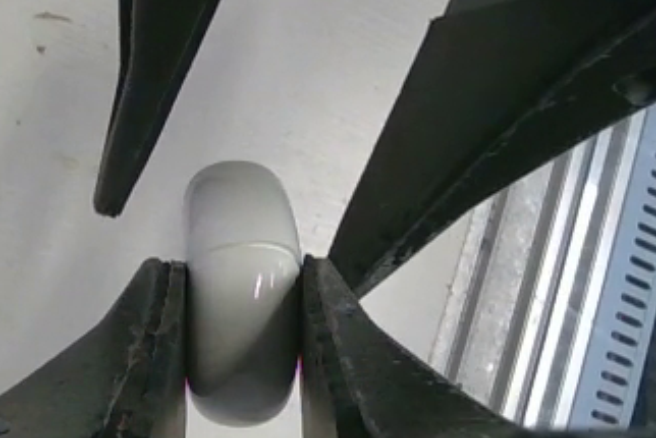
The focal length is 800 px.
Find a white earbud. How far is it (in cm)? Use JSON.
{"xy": [243, 249], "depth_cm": 13.4}
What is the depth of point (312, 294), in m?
0.12
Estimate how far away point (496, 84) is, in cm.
13.4
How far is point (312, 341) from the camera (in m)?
0.10
